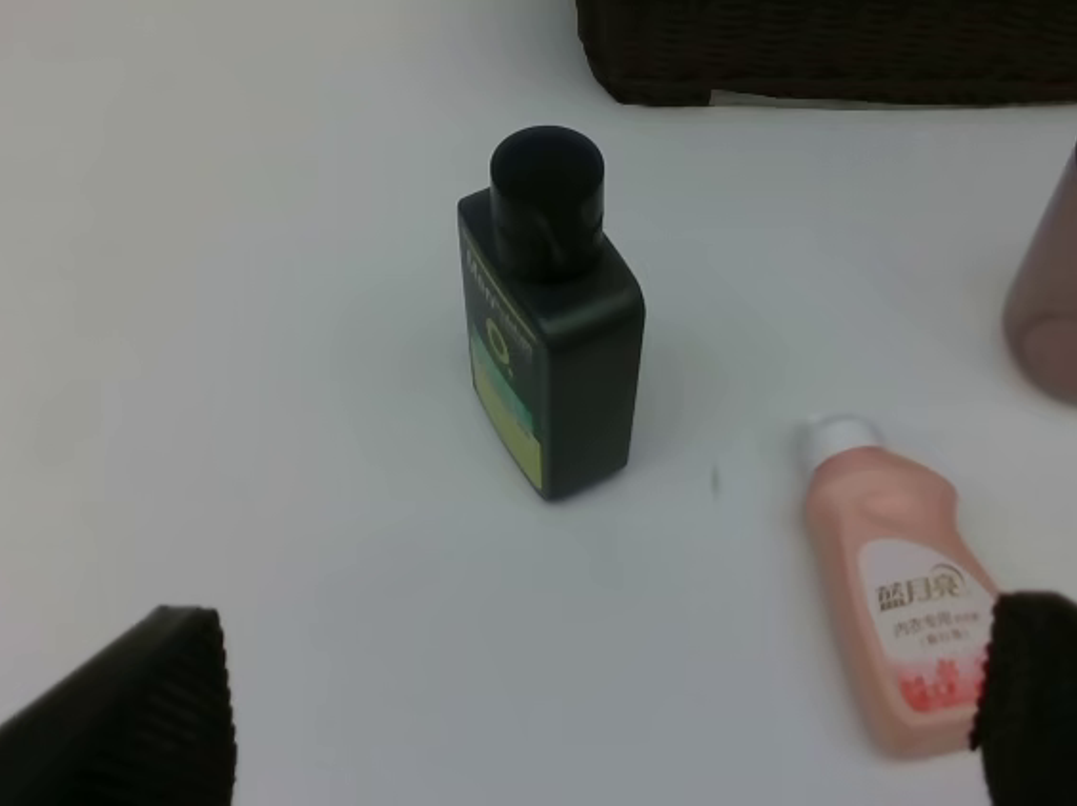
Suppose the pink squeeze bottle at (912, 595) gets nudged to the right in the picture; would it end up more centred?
no
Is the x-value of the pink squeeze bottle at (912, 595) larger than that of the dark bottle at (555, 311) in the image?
yes
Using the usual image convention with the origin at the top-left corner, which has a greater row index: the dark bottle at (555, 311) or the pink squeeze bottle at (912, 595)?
the pink squeeze bottle
